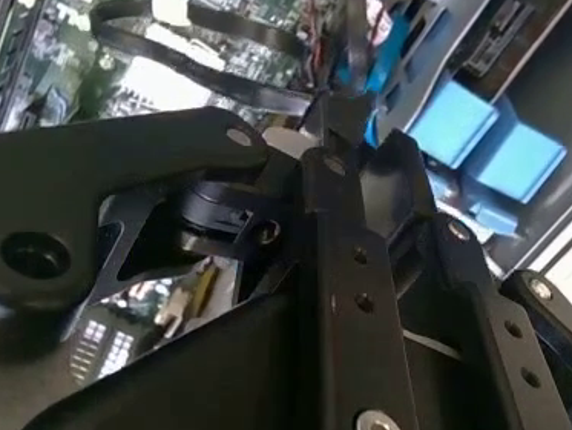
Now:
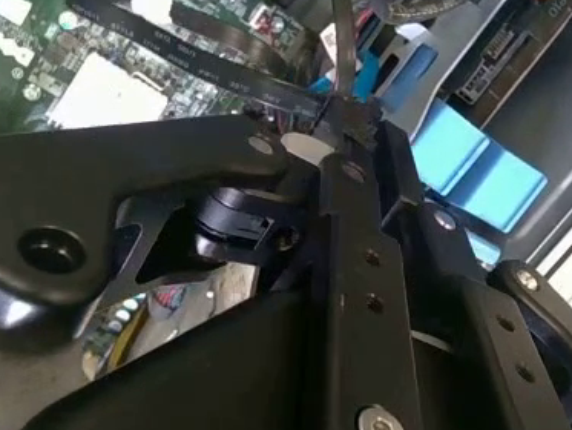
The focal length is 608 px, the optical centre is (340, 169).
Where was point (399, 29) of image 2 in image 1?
out of view
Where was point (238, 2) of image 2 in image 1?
out of view
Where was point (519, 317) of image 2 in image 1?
on the gripper
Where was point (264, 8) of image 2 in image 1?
out of view
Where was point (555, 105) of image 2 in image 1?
out of view
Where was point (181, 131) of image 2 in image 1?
on the gripper
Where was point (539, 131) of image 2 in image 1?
out of view
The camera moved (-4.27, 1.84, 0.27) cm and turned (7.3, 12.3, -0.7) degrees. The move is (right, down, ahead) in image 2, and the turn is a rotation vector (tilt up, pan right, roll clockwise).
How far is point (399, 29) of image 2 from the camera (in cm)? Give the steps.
Match in image 1: out of view, so can't triangulate
Depth by eye: about 24.8 cm
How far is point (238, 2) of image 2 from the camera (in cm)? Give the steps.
Match in image 1: out of view, so can't triangulate
Depth by eye: about 30.6 cm
